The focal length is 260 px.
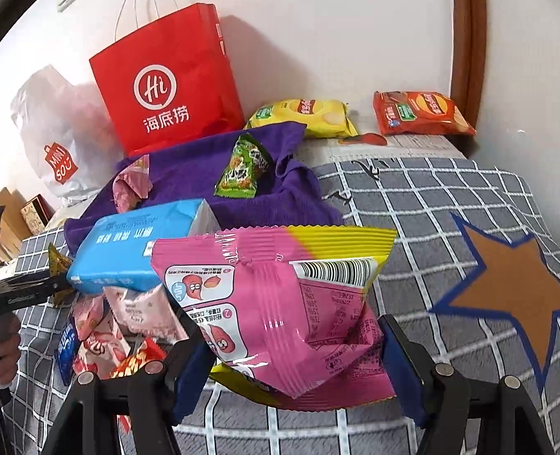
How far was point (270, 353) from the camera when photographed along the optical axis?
3.07 inches

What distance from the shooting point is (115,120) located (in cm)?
37.8

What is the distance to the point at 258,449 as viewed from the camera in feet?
0.37

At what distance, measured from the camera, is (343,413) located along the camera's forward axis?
0.12 meters

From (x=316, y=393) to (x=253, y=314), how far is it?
0.153 feet

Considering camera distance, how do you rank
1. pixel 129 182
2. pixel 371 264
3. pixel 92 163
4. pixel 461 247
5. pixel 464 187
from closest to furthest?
pixel 371 264 → pixel 461 247 → pixel 464 187 → pixel 129 182 → pixel 92 163

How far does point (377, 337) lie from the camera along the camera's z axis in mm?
89

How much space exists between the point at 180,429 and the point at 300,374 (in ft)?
0.41

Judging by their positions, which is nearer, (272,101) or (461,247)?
(461,247)

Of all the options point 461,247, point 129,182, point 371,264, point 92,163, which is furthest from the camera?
point 92,163

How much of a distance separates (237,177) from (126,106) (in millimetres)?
293

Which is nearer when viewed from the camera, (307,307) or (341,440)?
(307,307)

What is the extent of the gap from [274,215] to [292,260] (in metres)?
0.15

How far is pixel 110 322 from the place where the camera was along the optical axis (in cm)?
19.5

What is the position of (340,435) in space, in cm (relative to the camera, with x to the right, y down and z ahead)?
(3.4, 12.3, 11.1)

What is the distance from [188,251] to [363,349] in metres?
0.08

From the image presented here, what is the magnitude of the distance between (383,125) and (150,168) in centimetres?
42.8

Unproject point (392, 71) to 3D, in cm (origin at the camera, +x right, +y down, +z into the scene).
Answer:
(21.7, -32.3, 40.9)

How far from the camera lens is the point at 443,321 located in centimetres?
15.1

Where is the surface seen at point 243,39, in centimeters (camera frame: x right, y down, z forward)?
(-7.6, -35.6, 38.2)

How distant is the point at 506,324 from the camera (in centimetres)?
12.8

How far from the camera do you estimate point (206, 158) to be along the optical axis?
16.13 inches
